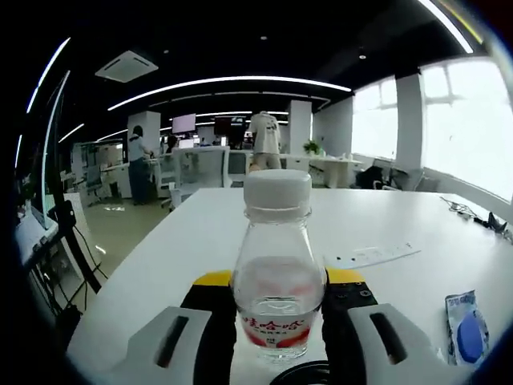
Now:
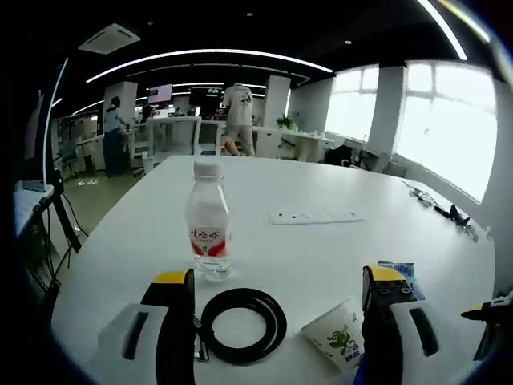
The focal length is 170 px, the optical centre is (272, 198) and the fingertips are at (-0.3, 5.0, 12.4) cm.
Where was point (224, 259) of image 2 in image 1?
[300, 347]
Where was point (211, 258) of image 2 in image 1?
[279, 349]
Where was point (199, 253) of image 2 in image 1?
[260, 344]
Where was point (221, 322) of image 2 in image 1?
out of view
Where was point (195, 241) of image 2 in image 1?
[253, 332]
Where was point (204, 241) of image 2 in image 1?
[272, 332]
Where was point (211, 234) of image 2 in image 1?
[287, 324]
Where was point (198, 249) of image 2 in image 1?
[258, 340]
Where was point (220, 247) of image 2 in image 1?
[300, 337]
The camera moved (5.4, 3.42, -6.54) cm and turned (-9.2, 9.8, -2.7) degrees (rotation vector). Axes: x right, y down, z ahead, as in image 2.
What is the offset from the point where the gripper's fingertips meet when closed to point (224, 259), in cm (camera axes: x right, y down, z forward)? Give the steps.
In image 1: (300, 347)
Lens distortion: too large to triangulate
Depth by eye ≈ 20.2 cm
Right of the camera ≈ -6.3 cm
Down from the camera ≈ 7.9 cm
Offset = (right, down, depth) - fingertips = (-6.3, 7.9, 20.2) - (-0.3, 5.0, 12.4) = (-6.0, 2.9, 7.8) cm
If I closed now, would that point be between the fingertips? no
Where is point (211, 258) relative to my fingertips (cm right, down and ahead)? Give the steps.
In image 1: (279, 349)
Lens distortion: too large to triangulate
Depth by eye ≈ 19.2 cm
Right of the camera ≈ -7.7 cm
Down from the camera ≈ 7.5 cm
Offset = (right, down, depth) - fingertips = (-7.7, 7.5, 19.2) - (-0.3, 5.0, 12.4) = (-7.4, 2.5, 6.8) cm
If I closed now, would that point be between the fingertips? no
